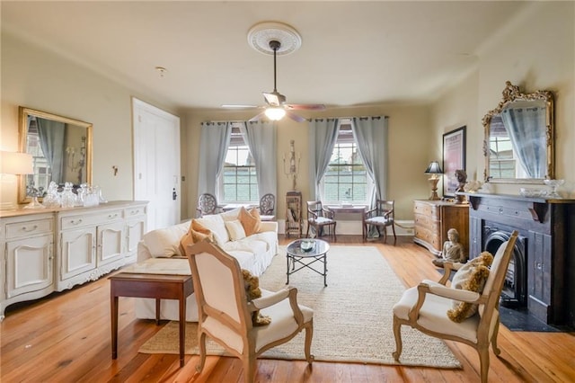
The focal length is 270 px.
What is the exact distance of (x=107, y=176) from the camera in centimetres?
421

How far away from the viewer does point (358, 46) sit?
332 centimetres

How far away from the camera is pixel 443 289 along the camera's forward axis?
1704 millimetres

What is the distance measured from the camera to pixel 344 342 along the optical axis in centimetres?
216

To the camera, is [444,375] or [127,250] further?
[127,250]

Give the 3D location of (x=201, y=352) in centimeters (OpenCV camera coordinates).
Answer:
(-57, 108, 182)

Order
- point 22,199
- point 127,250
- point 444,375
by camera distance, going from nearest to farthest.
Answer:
1. point 444,375
2. point 22,199
3. point 127,250

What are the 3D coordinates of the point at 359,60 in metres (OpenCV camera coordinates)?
(0.99, -1.79, 3.73)

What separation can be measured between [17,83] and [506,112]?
542 cm

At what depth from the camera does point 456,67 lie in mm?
4016

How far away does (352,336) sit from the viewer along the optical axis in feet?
7.30

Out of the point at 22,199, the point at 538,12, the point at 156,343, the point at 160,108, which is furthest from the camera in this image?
the point at 160,108

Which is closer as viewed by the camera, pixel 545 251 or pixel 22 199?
pixel 545 251

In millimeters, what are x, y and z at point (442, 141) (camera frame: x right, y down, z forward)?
(3000, -965, 5262)

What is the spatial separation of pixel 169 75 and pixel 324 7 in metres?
2.78

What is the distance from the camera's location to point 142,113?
503 cm

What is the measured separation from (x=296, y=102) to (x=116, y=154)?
3.47 m

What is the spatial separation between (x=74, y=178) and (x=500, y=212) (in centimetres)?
527

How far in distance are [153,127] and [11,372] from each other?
14.5 feet

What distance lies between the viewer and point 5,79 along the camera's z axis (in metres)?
2.91

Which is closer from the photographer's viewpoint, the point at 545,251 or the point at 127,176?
the point at 545,251

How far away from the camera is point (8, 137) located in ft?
9.62

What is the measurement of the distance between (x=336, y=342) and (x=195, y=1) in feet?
10.5
